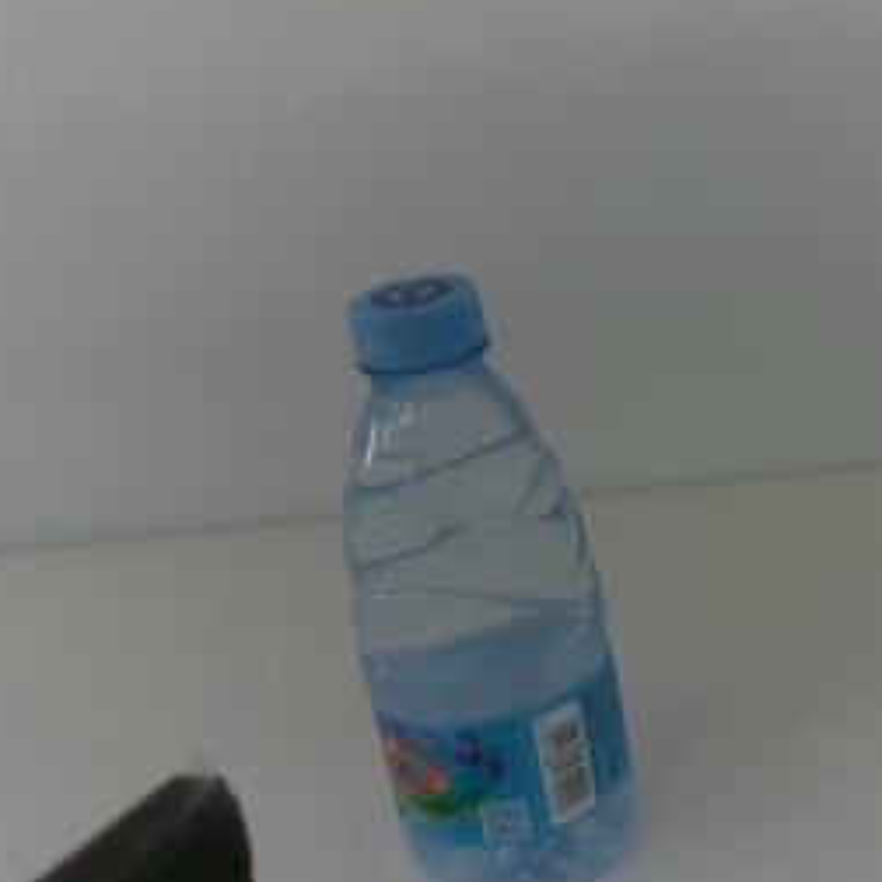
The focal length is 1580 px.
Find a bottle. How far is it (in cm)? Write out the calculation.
Position in the image: (484, 642)
Opposite edges: (355, 610), (593, 568)
Size in pixels = sqrt((593 - 355)^2 + (610 - 568)^2) = 242 px
Real size: about 6.0 cm
Distance = focal length * real size / size in pixels = 1580 * 6.0 / 242 = 39.2 cm
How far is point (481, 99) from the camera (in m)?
0.601
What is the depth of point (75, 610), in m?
0.608
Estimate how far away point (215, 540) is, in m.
0.658
